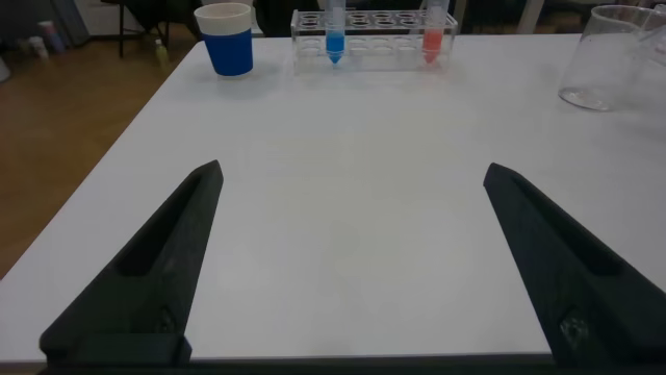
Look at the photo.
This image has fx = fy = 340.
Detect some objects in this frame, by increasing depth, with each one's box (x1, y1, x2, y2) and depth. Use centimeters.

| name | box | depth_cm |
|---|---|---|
| clear glass beaker | [559, 5, 666, 110] | 38.2 |
| blue and white cup | [195, 3, 253, 77] | 44.6 |
| tube with blue liquid | [326, 0, 345, 64] | 46.9 |
| tube with red liquid | [422, 0, 450, 65] | 50.5 |
| clear test tube rack | [291, 10, 458, 74] | 57.7 |
| yellow bottle | [155, 39, 171, 73] | 212.6 |

